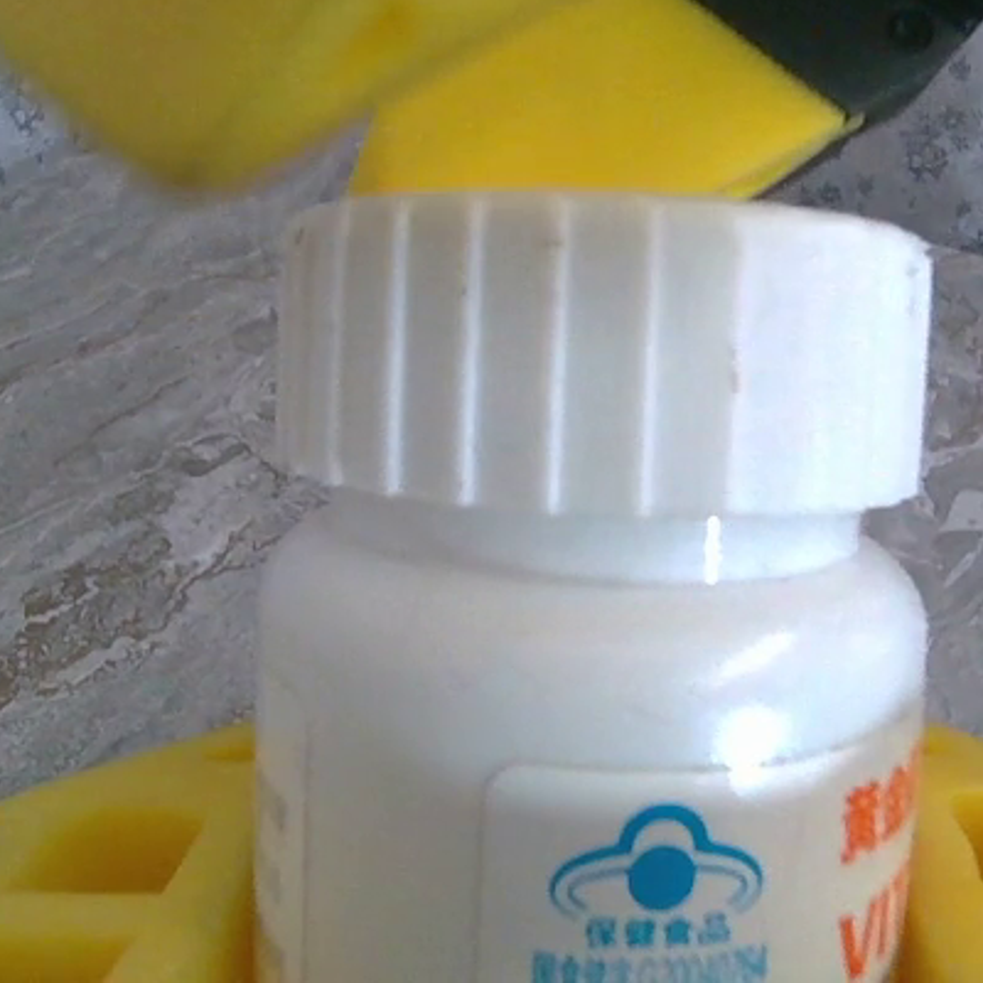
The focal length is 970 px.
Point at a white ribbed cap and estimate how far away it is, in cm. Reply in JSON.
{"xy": [495, 350], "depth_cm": 4.6}
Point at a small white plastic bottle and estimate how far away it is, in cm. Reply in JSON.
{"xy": [593, 689], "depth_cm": 4.6}
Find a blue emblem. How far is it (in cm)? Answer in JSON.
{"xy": [664, 873], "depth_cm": 4.6}
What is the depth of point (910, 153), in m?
0.608
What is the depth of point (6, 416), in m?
0.374
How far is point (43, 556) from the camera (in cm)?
32.2
